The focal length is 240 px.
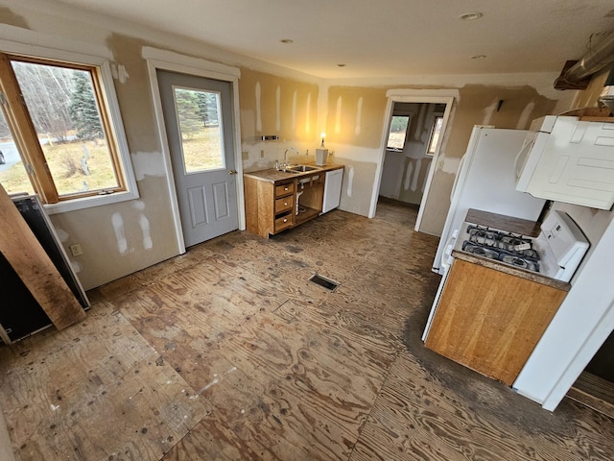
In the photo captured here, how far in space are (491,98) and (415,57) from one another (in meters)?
1.39

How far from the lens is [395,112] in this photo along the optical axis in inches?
215

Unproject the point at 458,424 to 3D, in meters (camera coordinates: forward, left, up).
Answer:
(1.47, -0.92, -1.18)

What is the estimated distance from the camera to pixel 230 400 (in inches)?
60.2

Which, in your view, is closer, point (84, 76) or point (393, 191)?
point (84, 76)

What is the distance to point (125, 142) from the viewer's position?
2.29m

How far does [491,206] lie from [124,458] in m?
3.42

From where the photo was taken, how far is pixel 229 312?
2.21m

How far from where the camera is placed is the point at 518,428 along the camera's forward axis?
147cm

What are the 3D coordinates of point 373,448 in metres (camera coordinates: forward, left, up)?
(1.34, -0.37, -1.21)

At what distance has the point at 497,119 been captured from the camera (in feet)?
10.6

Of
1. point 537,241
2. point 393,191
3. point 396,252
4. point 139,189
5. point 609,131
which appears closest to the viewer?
point 609,131

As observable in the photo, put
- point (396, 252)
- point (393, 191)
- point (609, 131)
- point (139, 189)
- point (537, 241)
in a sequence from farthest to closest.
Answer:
point (393, 191) → point (396, 252) → point (139, 189) → point (537, 241) → point (609, 131)

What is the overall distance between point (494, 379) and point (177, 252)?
3.36 meters

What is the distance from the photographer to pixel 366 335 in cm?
206

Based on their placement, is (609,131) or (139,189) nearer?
(609,131)

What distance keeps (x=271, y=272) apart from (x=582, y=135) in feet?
8.64

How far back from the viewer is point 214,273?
2.76 m

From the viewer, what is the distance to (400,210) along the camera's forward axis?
517 cm

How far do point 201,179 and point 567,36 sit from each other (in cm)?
361

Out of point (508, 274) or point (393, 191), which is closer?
point (508, 274)

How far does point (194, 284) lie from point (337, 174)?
3095 mm

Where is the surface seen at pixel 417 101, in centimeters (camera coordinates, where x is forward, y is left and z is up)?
(367, -168, 196)
